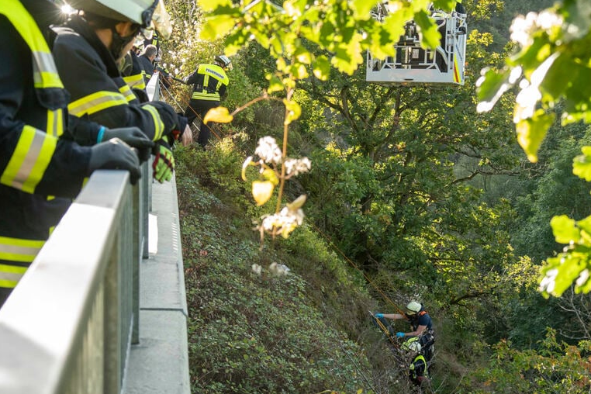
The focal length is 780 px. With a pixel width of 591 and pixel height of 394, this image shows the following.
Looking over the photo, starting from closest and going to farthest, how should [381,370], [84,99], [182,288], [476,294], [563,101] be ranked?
[563,101] < [84,99] < [182,288] < [381,370] < [476,294]

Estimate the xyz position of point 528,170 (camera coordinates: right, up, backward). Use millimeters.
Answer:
(7654, 878, -26092)

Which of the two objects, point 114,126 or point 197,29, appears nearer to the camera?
point 114,126

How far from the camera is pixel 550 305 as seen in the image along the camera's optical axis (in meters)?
29.5

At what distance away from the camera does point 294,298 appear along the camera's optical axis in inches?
415

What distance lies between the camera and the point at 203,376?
6855 mm

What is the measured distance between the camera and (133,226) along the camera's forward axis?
3.53 metres

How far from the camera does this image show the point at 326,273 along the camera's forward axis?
14926 mm

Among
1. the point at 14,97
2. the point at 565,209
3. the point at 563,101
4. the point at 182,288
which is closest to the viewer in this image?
the point at 563,101

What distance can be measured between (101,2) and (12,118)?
4.28ft

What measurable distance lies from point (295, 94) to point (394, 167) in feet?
11.8

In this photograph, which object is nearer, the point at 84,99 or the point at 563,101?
the point at 563,101

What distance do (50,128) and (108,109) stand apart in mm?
789

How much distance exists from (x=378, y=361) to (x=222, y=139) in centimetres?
446

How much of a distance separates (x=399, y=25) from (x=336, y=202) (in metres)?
18.0

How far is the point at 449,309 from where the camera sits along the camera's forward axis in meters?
23.4

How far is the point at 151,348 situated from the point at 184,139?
1.17 m

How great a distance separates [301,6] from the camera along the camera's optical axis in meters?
2.47

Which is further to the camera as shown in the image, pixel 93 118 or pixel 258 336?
pixel 258 336

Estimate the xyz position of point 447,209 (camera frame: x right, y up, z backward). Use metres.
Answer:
(4.41, -0.37, -22.99)

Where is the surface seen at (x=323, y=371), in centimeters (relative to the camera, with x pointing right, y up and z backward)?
(30, -188, -843)

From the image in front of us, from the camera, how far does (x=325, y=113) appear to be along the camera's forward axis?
82.9 feet

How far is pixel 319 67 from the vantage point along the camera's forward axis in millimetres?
2734
